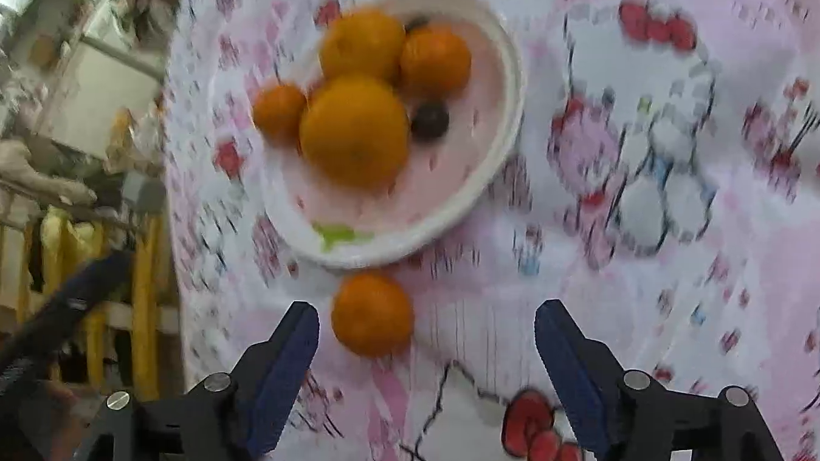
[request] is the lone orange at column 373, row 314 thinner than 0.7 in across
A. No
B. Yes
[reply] A
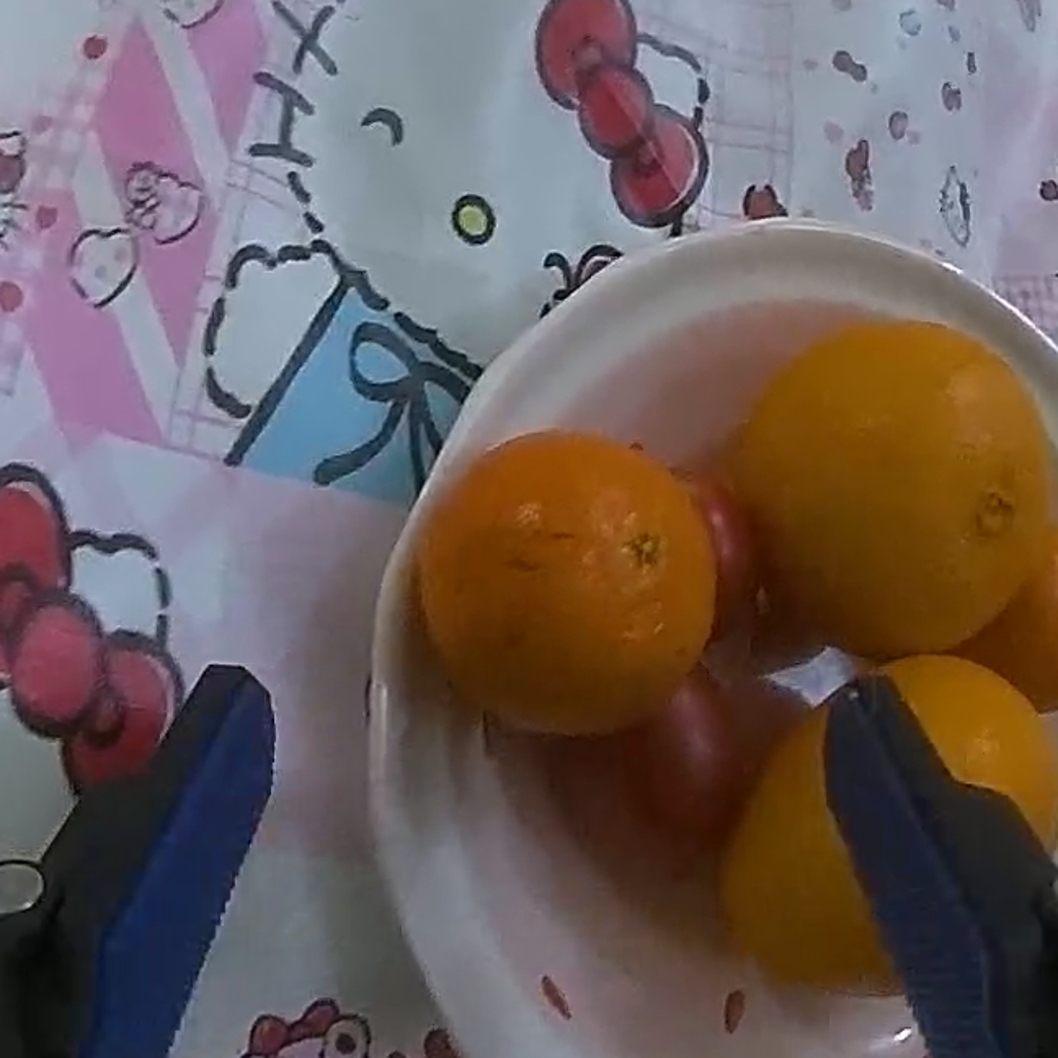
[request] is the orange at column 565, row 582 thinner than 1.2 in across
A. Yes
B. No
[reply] B
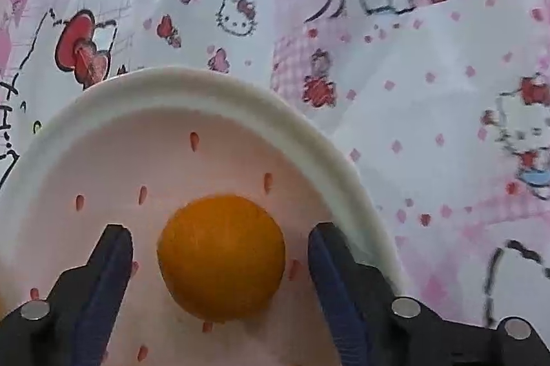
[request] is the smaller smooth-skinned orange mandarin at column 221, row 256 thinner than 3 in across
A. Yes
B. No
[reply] A
